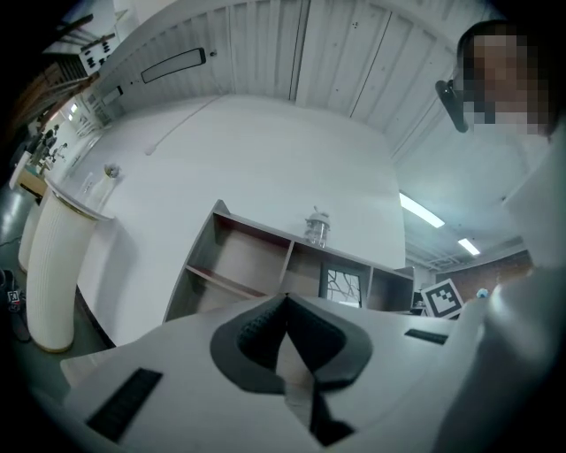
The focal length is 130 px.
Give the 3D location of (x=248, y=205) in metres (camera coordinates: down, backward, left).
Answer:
(-0.090, -0.569, 0.150)

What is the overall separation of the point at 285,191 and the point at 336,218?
0.266 m

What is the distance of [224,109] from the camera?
0.888 m

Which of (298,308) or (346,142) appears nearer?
(298,308)

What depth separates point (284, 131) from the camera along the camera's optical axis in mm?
781

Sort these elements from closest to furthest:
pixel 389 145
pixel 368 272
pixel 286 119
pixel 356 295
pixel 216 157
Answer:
pixel 356 295 < pixel 368 272 < pixel 216 157 < pixel 286 119 < pixel 389 145

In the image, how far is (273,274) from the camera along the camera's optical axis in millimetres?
473

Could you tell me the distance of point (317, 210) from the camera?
584mm

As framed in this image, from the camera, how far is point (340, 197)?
61.9cm

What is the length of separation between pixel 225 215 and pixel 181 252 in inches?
10.58

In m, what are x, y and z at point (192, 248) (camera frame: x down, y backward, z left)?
(0.068, -0.365, 0.279)

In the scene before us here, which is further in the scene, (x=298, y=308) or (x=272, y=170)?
(x=272, y=170)

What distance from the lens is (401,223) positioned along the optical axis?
60.0 centimetres

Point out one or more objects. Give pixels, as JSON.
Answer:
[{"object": "glass jar", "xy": [317, 229]}]

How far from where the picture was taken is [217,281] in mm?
344

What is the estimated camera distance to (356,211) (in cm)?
59.9

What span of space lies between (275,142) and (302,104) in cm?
69.2

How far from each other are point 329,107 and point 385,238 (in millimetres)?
1304
